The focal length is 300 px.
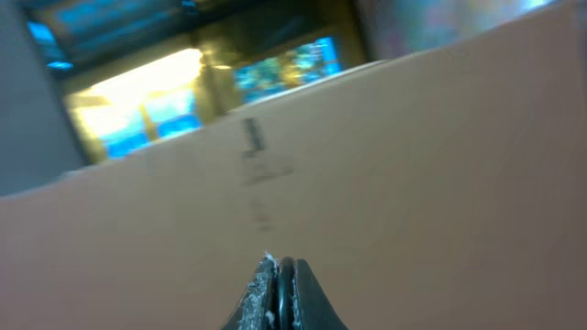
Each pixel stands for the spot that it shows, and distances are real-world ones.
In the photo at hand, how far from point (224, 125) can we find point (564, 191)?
0.56 m

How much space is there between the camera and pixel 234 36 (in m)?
3.54

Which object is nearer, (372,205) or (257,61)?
(372,205)

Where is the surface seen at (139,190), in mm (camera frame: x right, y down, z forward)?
(-247, 44, 485)

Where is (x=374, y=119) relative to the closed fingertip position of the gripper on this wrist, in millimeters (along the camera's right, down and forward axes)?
(128, -102, 361)

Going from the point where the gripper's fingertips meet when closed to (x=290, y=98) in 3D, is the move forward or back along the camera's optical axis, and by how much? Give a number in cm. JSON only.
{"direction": "forward", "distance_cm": 35.4}

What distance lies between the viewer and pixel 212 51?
3556 mm

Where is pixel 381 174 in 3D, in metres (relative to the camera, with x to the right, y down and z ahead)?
(0.143, 0.018, 0.474)

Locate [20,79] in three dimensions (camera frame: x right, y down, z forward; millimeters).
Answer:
(-1392, -433, 1522)

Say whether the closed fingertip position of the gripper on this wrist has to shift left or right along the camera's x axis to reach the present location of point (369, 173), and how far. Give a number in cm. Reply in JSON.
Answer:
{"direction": "right", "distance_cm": 12.4}

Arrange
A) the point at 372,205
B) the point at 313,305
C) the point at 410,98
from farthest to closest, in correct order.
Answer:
the point at 372,205
the point at 410,98
the point at 313,305

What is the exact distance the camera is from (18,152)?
1.51m

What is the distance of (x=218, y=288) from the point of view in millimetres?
511

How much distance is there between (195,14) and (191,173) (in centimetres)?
359.6

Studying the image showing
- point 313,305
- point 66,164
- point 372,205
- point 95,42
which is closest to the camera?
point 313,305

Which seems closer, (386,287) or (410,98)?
(410,98)

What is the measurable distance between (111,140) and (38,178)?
2.03 metres

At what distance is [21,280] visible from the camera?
0.52 meters

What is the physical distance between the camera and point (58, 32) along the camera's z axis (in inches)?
121.53

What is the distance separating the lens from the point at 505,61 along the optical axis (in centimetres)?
44.1

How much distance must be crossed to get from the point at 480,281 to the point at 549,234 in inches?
5.48

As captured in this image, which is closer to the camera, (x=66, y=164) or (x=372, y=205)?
(x=372, y=205)

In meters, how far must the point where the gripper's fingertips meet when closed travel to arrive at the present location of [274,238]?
0.41

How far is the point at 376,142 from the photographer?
46.3cm

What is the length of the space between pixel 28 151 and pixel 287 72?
8.832 feet

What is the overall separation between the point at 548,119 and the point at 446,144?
6.37 inches

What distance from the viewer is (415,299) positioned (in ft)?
1.71
